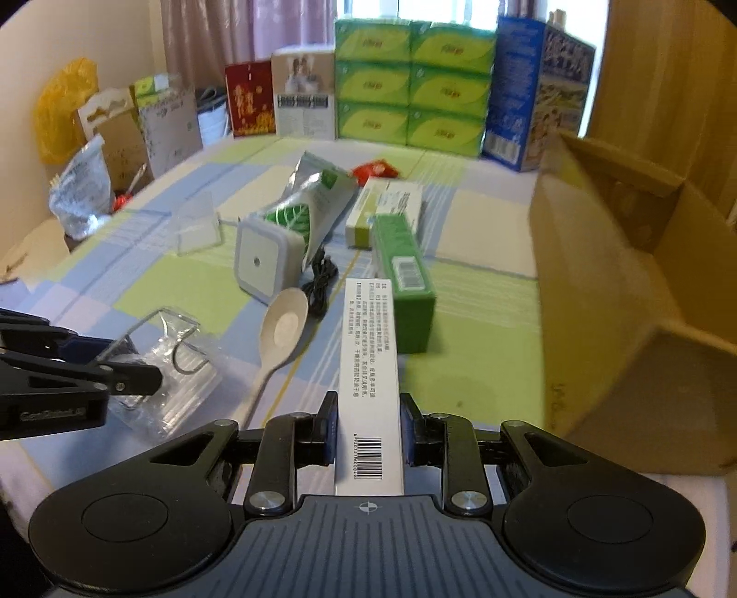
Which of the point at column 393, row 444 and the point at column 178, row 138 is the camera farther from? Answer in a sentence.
The point at column 178, row 138 is the more distant one.
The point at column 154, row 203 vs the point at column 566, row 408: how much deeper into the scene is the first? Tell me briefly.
About 26 cm.
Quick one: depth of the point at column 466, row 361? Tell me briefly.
Depth: 25 cm.
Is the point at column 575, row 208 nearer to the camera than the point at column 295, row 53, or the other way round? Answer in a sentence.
The point at column 575, row 208 is the nearer one.
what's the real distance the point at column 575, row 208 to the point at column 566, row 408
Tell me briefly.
Estimated: 14 cm.
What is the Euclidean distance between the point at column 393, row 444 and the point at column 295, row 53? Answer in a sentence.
The distance is about 65 cm.
